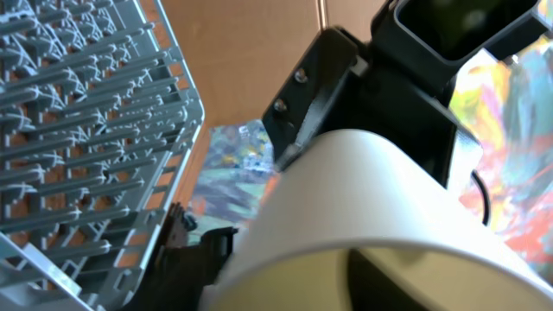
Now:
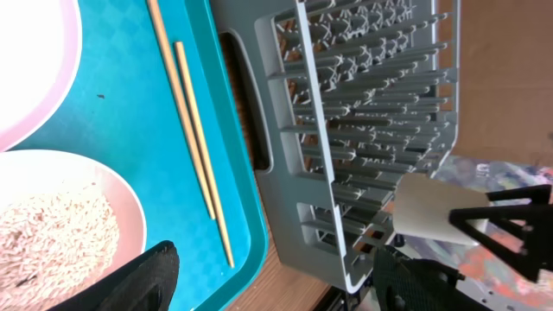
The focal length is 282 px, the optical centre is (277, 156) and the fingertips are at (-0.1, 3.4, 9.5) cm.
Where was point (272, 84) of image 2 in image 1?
out of view
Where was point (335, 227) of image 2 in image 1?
[43, 271]
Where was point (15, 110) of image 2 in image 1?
out of view
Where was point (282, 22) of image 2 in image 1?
out of view
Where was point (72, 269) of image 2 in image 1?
out of view
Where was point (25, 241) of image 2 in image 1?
out of view
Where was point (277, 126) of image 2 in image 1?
out of view
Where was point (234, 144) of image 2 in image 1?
out of view
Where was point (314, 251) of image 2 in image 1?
[43, 308]
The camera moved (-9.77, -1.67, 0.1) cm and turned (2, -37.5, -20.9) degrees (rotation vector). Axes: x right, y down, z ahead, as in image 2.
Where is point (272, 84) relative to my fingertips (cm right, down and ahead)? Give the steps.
Match in image 1: out of view, so can't triangulate
Depth ≈ 26.2 cm
Right of the camera = (x - centre x) · depth / focal length = (272 - 277) · 26.2 / 282 = -0.5 cm
Down from the camera = (y - centre y) · depth / focal length = (84 - 156) · 26.2 / 282 = -6.7 cm
Offset = (right, down, depth) - fingertips = (-0.5, -6.7, 26.2) - (-0.1, 3.4, 9.5) = (-0.4, -10.1, 16.7) cm
Between the fingers? no
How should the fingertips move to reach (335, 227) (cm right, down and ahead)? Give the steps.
Match in image 1: (43, 271)
Lens distortion: small
With the camera's turn undone = (43, 271) rotated by (-2, 37.5, 20.9) degrees = (243, 212)
Disparity in x = 243 - 335 = -92 px
Pixels from centre = 243 - 277 = -34 px
Depth = (focal length · move right - pixels from centre · move ahead) / disparity = (282 · (-9.77) - (-34) · 0.1) / (-92) = (-2755.14 - (-3.4)) / (-92) = -2751.74 / (-92) = 29.9 cm
Right of the camera = (x - centre x) · depth / focal length = (335 - 277) · 29.9 / 282 = 6.1 cm
Down from the camera = (y - centre y) · depth / focal length = (227 - 156) · 29.9 / 282 = 7.5 cm
Offset = (right, down, depth) - fingertips = (6.1, 7.5, 29.9) - (-0.1, 3.4, 9.5) = (6.2, 4.1, 20.4) cm
Between the fingers? no
